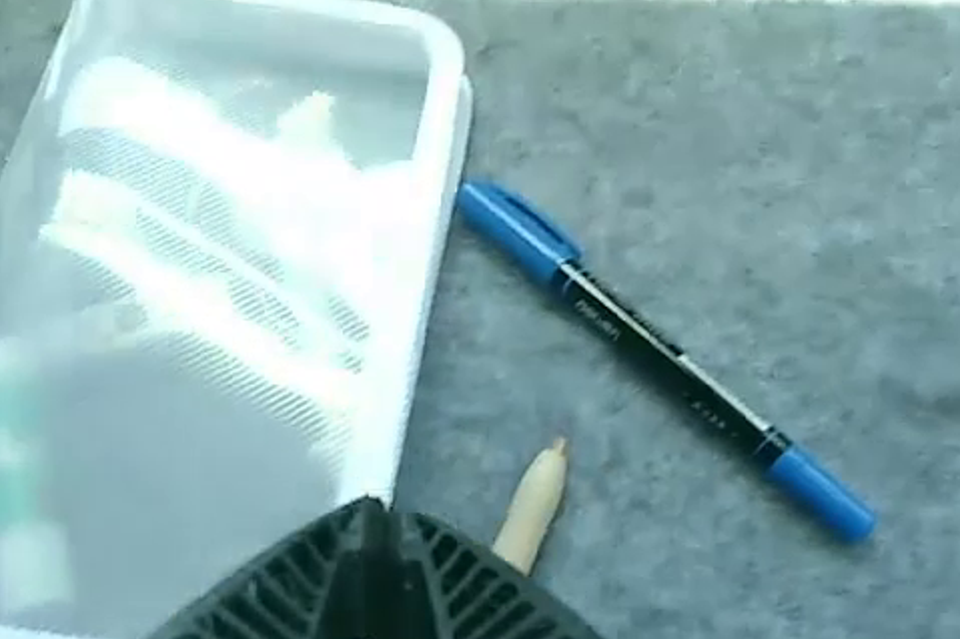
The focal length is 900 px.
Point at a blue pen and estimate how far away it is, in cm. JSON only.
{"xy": [666, 365], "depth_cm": 23.3}
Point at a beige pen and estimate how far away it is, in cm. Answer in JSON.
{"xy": [530, 497], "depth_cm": 22.5}
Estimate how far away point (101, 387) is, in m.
0.263
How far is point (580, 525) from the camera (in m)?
0.228
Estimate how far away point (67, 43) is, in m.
0.305
